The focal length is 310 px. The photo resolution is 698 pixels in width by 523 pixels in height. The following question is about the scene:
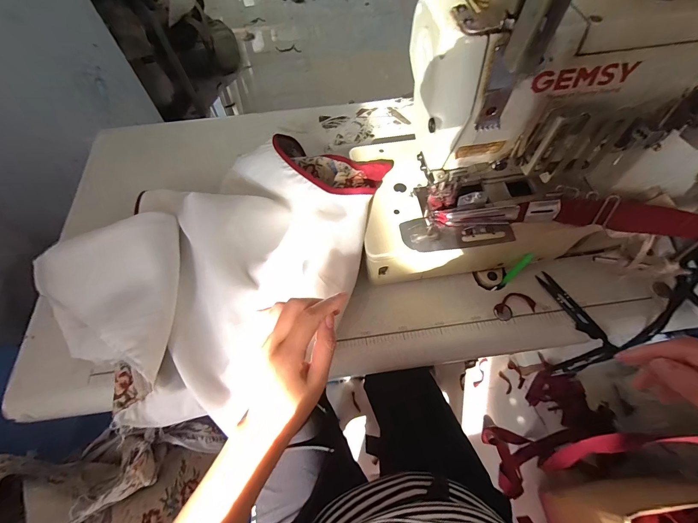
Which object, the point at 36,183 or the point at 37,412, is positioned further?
the point at 36,183

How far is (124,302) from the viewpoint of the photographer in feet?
1.253

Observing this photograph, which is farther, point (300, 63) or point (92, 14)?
point (300, 63)

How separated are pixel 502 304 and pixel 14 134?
1.364 metres

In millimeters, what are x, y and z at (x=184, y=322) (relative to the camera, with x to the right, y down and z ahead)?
(-211, 78, 402)

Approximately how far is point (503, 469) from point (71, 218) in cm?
122.3

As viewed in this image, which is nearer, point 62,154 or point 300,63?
point 62,154

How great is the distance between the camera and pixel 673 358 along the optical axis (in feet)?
0.792

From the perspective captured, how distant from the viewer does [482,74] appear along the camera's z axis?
218 millimetres

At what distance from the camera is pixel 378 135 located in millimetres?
596

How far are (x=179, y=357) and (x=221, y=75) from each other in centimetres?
207.2

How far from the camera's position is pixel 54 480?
0.426 m

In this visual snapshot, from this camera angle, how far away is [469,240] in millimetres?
377

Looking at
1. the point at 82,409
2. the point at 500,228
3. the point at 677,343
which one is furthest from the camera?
the point at 82,409

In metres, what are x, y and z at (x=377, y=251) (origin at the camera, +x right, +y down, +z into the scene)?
(0.035, -0.012, 0.377)

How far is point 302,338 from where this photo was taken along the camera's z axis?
0.855 feet

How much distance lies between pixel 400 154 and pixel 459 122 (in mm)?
196

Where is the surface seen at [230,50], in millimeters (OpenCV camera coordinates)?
(-722, -1291, 1909)

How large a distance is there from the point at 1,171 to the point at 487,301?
1377 millimetres

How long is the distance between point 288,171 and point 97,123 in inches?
40.58

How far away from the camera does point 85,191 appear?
0.532 meters

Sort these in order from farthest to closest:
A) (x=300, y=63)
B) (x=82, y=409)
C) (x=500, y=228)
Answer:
(x=300, y=63)
(x=82, y=409)
(x=500, y=228)

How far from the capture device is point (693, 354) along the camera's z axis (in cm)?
23.2
